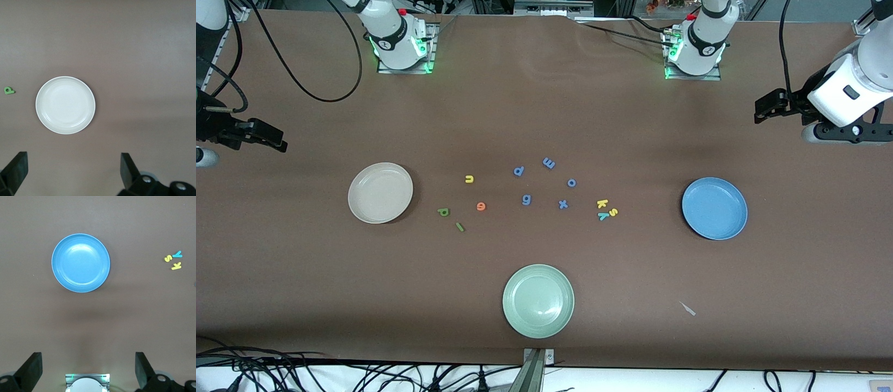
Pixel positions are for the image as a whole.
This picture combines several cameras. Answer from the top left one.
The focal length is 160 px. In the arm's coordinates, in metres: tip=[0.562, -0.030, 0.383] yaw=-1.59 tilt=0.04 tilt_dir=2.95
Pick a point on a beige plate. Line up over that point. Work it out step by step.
Beige plate: at (66, 105)
Where the gripper would land: (82, 98)
Error right in the picture ≈ -0.058 m
Error up in the picture ≈ -0.022 m
Picture right, in the arm's axes = (cos(yaw), sin(yaw)) = (cos(-1.59), sin(-1.59)) = (-0.019, -1.000)
Picture up, in the arm's axes = (-sin(yaw), cos(yaw)) = (1.000, -0.019)
Move = error right × picture right + error up × picture up = -0.058 × (-0.019, -1.000) + (-0.022) × (1.000, -0.019) = (-0.021, 0.058) m
New position = tip + move = (0.562, -0.030) + (-0.021, 0.058) = (0.541, 0.028) m
Length of the move = √((-0.021)² + 0.058²) = 0.062 m
Lined up to begin with (within 0.02 m)? 0.062 ≥ 0.02, so no
